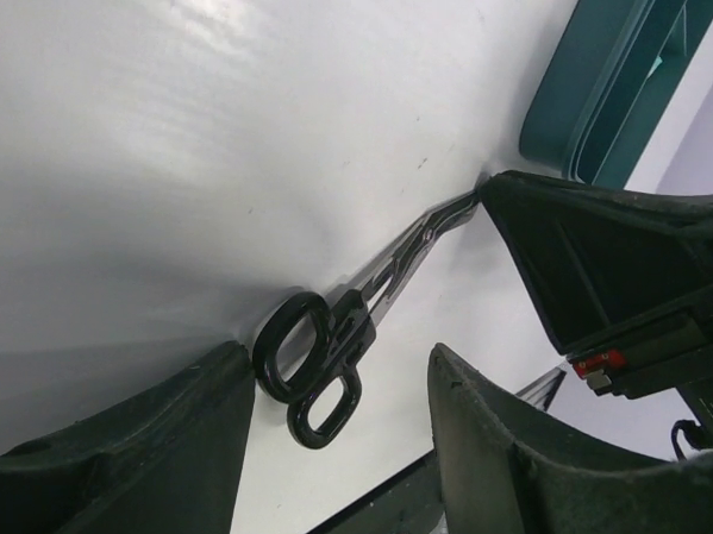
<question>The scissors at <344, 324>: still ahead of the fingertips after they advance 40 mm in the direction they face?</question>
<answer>no</answer>
